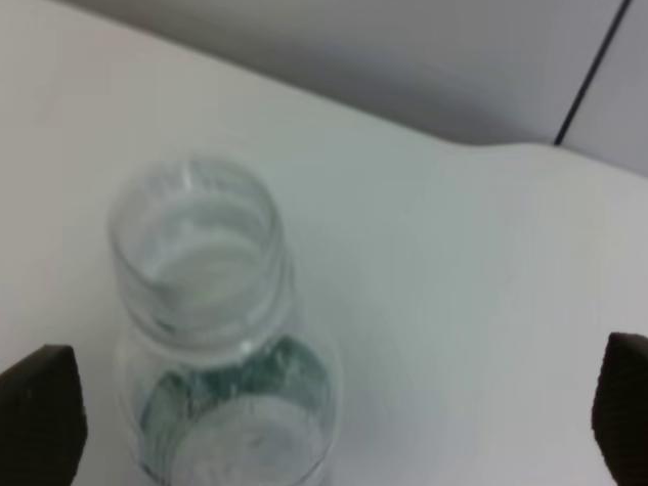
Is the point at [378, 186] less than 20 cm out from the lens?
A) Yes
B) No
B
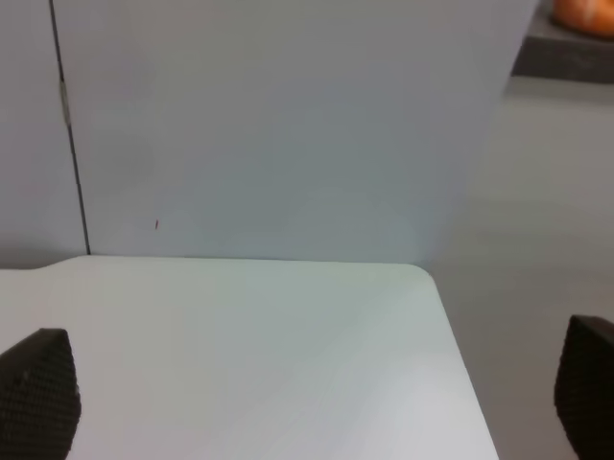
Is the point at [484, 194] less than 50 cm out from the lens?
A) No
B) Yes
A
